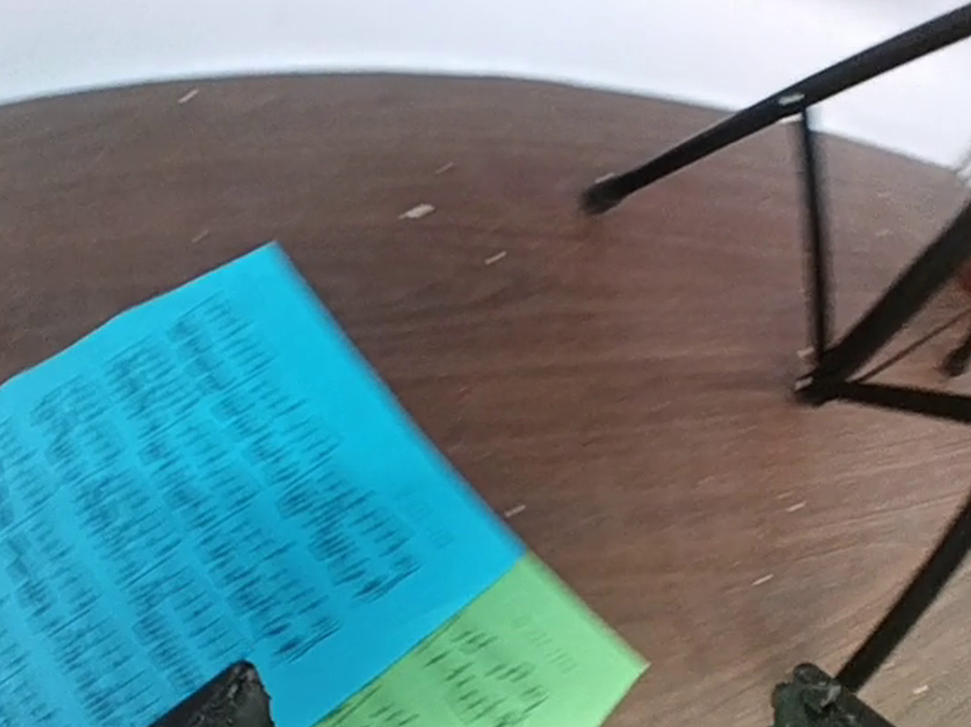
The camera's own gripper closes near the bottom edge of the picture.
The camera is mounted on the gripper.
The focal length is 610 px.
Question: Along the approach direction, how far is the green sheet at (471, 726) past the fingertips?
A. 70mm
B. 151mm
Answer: A. 70mm

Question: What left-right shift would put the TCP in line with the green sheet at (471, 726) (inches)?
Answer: left by 0.7in

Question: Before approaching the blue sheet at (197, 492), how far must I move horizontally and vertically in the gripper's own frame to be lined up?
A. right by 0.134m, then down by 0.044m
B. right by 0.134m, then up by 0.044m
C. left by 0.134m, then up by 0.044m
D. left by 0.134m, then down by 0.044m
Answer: D. left by 0.134m, then down by 0.044m

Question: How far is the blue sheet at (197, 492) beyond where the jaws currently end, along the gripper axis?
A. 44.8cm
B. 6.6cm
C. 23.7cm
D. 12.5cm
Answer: D. 12.5cm

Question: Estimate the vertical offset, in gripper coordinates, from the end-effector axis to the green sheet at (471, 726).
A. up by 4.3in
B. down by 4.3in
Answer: B. down by 4.3in

